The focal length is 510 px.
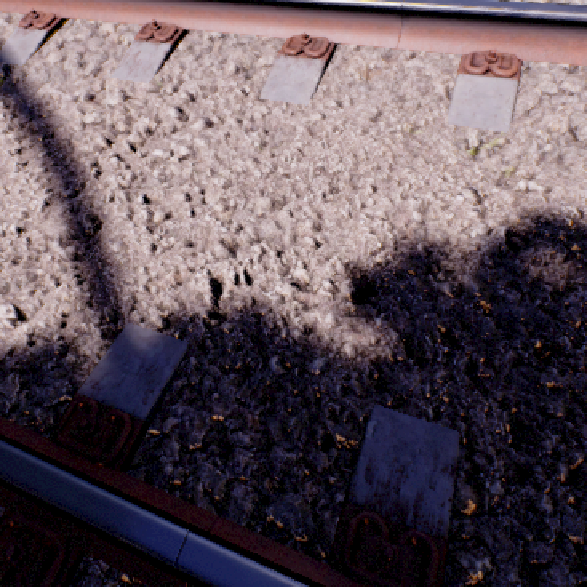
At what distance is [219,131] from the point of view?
2.05 metres

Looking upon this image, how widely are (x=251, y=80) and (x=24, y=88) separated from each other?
1167 mm

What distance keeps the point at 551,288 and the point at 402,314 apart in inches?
17.2

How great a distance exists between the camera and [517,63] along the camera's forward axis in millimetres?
1978

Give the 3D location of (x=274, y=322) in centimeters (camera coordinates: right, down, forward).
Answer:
(-6, 8, 159)

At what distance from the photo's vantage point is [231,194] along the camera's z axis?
1866mm

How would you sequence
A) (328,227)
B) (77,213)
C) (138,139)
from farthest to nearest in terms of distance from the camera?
(138,139) → (77,213) → (328,227)

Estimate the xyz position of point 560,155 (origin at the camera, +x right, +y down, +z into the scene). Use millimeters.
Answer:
(929, -494, 1815)

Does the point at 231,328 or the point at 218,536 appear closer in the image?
the point at 218,536

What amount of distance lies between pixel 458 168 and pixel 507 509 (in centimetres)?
108

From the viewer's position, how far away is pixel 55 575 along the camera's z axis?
1233mm

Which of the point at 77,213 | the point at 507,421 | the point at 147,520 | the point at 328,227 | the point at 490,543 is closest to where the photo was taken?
the point at 147,520

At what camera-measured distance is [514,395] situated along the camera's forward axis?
1.43 metres

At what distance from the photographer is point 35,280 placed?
1.74 metres

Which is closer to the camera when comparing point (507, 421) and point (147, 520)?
point (147, 520)

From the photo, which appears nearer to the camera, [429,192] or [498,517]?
[498,517]

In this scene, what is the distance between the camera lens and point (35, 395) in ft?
4.98

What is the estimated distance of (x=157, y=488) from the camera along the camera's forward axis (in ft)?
4.35

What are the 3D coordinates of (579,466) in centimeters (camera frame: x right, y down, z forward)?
(67, 39, 133)

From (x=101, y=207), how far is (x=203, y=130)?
536 mm

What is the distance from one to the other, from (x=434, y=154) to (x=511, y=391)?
0.88m

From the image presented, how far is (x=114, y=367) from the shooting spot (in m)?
1.52

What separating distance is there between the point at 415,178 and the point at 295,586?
131 cm
